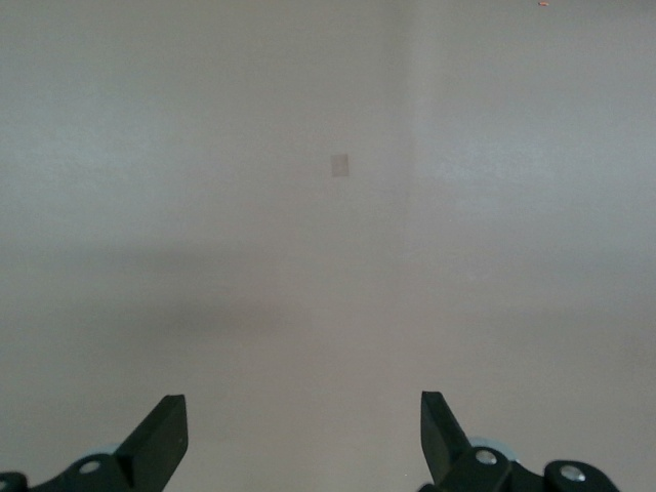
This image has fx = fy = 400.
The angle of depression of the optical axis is 82 deg.
